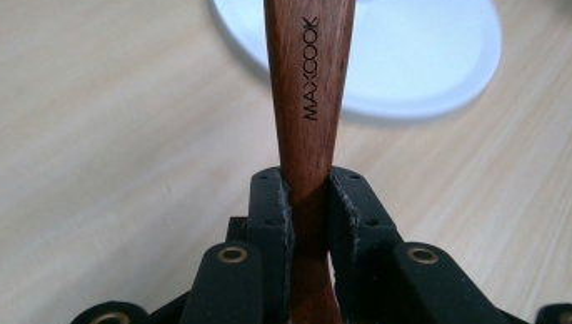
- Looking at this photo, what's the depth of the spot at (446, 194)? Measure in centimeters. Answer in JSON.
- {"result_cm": 20.5}
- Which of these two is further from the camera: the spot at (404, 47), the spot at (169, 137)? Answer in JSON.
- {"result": "spot at (404, 47)"}
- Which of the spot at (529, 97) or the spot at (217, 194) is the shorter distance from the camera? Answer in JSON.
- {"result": "spot at (217, 194)"}
